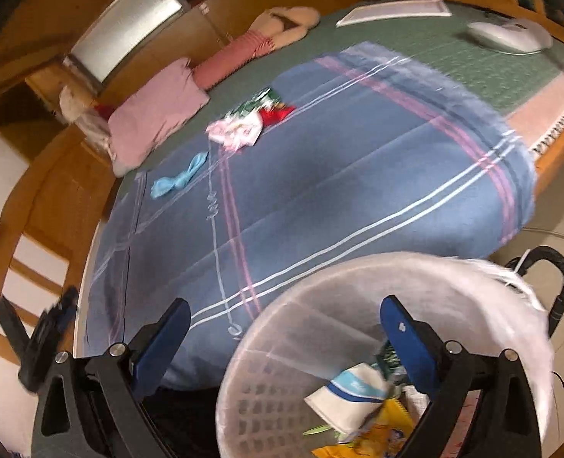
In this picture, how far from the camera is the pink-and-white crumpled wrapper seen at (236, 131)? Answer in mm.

It's 418mm away.

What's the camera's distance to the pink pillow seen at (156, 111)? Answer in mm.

It's 817mm away.

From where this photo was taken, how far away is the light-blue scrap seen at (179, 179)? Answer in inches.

Somewhere near 19.1in.

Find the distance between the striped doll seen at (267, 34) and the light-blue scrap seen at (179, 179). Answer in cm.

Approximately 85.2cm.

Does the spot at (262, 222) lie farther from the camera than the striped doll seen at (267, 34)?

No.

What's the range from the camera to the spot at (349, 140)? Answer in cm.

31.0cm from the camera.

